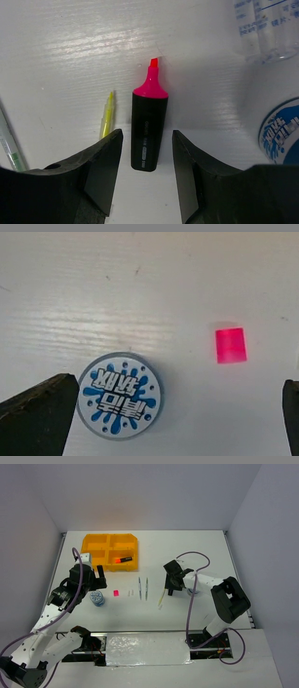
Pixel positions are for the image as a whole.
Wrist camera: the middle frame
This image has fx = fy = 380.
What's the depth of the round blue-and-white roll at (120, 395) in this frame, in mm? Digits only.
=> 278
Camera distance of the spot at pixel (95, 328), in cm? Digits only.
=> 34.9
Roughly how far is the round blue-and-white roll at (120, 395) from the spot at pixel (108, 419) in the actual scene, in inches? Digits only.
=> 0.7
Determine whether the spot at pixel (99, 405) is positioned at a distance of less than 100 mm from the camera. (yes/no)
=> No.
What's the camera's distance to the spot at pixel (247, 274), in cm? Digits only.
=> 35.1
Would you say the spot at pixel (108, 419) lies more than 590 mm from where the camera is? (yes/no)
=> No.
